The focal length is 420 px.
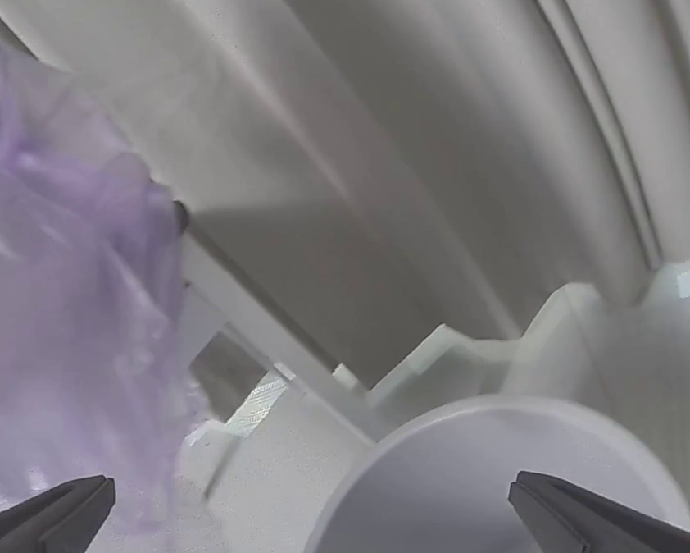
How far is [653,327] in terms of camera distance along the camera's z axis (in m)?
0.454

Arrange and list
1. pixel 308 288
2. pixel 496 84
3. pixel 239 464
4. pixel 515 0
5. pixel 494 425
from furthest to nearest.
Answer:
pixel 239 464 → pixel 308 288 → pixel 496 84 → pixel 515 0 → pixel 494 425

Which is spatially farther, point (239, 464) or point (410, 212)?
point (239, 464)

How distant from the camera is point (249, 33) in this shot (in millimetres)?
376

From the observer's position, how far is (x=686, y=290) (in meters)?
0.452

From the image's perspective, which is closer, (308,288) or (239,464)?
(308,288)

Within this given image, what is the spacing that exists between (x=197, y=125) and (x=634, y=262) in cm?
51.9

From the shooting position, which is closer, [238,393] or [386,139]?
[386,139]

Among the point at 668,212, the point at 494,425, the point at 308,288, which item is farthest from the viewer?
the point at 308,288

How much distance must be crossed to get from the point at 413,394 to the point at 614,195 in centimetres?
39.3

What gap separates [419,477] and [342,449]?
0.367 m

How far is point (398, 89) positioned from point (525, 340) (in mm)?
385

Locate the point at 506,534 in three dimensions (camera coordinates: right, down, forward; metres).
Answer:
(0.152, 0.236, 0.345)

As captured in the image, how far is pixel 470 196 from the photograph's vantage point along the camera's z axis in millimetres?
453

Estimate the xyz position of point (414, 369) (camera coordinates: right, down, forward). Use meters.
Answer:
(0.112, 0.148, 0.671)

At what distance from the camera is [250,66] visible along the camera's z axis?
1.377ft

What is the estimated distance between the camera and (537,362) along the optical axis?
0.537 meters

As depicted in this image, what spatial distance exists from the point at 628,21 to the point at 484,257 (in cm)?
28.6

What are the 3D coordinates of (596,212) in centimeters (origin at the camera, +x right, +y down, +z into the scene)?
(26.1, -6.4, 40.3)

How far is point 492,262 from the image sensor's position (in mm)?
492

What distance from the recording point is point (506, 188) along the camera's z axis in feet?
1.495

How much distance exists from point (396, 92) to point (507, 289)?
0.908 feet

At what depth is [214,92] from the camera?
17.07 inches
